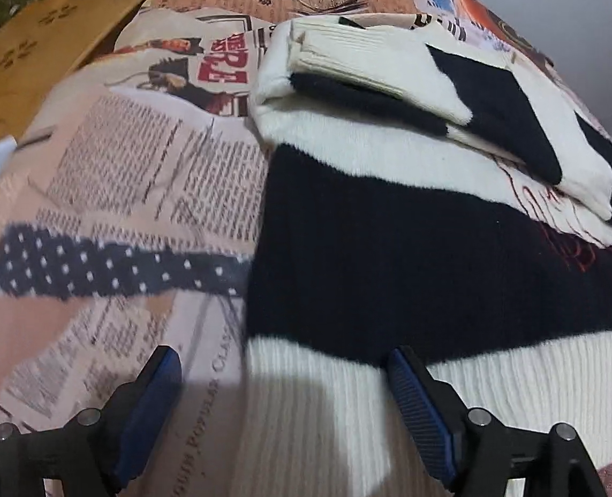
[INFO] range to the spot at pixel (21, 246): 5.2 inches
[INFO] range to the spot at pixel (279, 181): 6.1 inches
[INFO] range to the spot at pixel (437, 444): 2.7 inches
